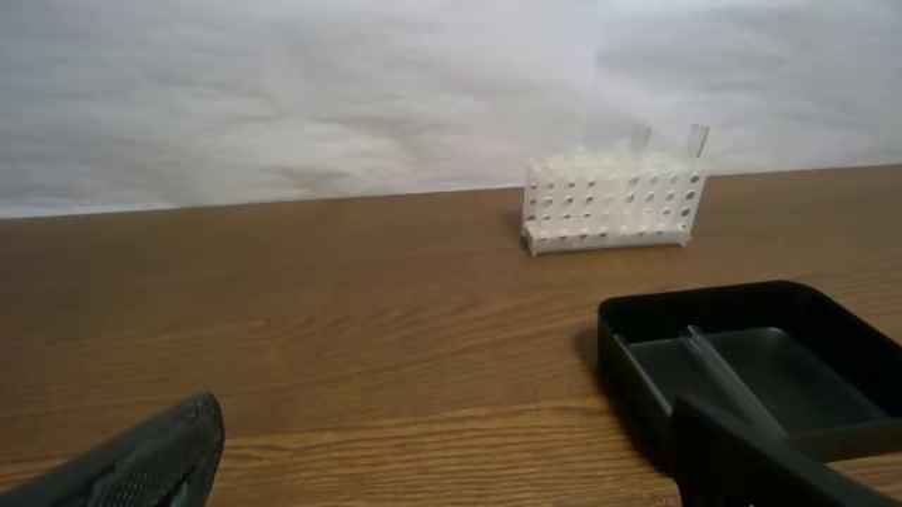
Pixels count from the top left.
Q1. How far does the TCP still need to travel forward to reach the level of the black tray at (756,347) in centimeters? Answer in JSON.
A1. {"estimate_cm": 23.3}

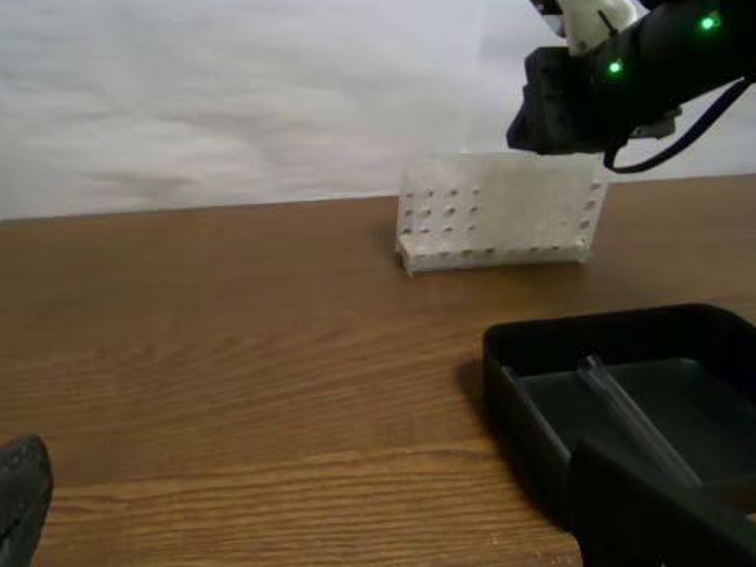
Q2. How far does the TCP still need to travel forward to reach the level of the black tray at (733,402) in centimeters? Answer in JSON.
A2. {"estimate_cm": 21.5}

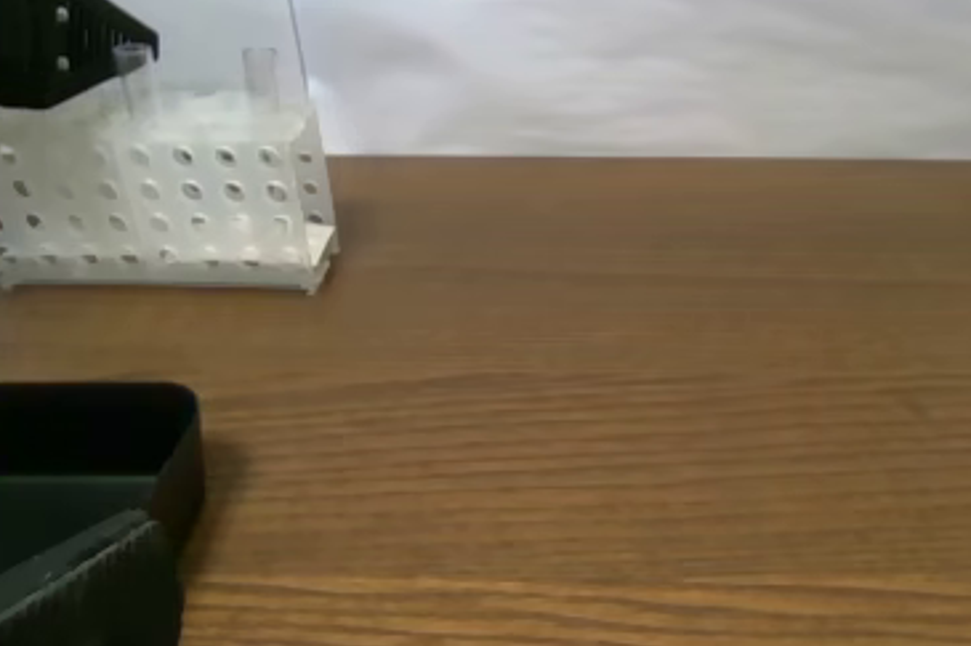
Q3. How far does the TCP still need to travel forward to reach the level of the test tube at (134,57) in centimeters? Answer in JSON.
A3. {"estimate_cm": 35.9}

